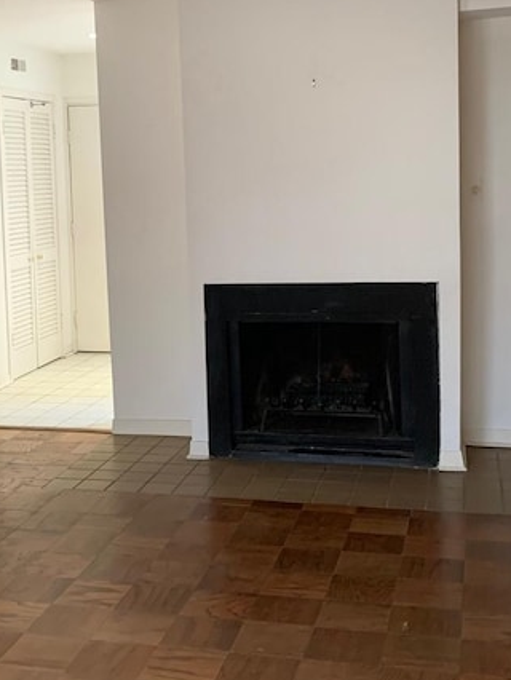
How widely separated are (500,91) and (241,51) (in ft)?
4.31

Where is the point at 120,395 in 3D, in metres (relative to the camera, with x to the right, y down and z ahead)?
(-0.77, 0.31, 5.75)

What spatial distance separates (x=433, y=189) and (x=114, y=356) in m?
2.05

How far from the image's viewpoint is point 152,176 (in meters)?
5.48

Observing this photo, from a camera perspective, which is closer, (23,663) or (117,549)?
(23,663)

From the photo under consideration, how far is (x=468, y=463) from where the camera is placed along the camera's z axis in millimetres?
5052

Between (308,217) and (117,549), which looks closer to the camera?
(117,549)

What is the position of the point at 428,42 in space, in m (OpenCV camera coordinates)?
(0.79, -1.37, 4.72)

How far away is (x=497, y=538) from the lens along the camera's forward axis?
4.04m

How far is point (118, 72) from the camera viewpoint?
5408 millimetres

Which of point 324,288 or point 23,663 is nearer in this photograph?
point 23,663

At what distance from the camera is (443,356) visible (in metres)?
4.92

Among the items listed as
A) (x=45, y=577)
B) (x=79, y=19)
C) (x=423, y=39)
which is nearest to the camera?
(x=45, y=577)

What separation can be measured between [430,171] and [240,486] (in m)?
1.71

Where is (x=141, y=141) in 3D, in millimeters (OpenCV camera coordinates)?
(-620, -1079, 5447)

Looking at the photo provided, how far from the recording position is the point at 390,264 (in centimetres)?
489

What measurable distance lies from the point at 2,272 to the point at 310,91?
10.8 feet

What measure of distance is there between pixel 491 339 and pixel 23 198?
3.89 metres

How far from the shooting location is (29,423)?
6087mm

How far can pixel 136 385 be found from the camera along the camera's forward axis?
18.8 ft

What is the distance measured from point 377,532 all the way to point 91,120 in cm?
531

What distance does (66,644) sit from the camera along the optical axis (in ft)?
10.3

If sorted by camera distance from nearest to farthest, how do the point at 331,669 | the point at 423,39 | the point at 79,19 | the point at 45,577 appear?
the point at 331,669 < the point at 45,577 < the point at 423,39 < the point at 79,19
